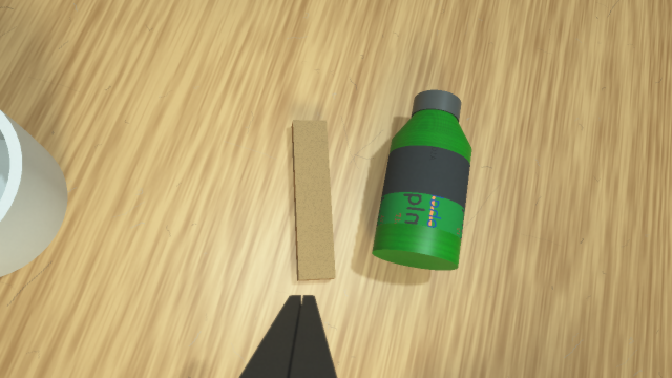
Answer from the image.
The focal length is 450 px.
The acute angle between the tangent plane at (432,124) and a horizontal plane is 36 deg.
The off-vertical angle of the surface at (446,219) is 73 deg.
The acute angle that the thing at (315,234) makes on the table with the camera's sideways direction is 87 deg.
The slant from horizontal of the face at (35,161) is 89 deg.
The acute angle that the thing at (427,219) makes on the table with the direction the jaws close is 79 deg.
